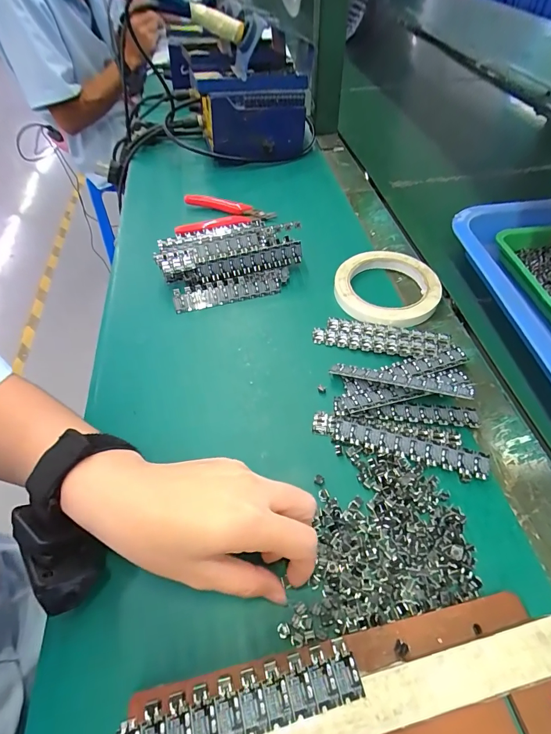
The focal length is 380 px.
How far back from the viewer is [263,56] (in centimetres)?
55.2

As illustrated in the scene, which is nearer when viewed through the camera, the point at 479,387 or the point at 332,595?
the point at 332,595

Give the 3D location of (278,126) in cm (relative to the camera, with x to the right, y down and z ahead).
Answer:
(0.5, -36.5, 57.1)

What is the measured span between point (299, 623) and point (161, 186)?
25.08 inches

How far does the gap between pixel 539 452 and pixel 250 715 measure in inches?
9.93

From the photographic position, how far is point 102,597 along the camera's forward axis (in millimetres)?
235

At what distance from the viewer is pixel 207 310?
385mm

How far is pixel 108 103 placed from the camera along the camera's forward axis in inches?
42.18

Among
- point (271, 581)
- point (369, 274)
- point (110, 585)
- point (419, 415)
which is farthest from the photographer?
point (369, 274)

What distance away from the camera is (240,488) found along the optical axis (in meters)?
0.205

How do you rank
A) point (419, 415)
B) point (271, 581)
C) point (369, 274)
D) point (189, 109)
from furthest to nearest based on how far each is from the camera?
point (189, 109) > point (369, 274) > point (419, 415) > point (271, 581)

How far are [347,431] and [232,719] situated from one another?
0.176m

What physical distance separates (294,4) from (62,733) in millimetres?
1607

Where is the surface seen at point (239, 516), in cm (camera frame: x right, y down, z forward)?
(-1.8, 7.7, 19.2)

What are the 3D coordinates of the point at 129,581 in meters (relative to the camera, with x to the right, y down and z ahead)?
(-0.092, 0.135, 0.237)

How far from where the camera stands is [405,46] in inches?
57.18

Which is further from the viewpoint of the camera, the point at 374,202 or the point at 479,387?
the point at 374,202

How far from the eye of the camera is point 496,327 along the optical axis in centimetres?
36.8

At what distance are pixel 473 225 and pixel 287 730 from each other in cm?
44.9

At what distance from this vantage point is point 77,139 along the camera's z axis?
1.078m

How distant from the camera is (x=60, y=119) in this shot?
1.059 metres

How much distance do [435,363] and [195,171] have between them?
47.7cm

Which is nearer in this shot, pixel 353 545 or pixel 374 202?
pixel 353 545
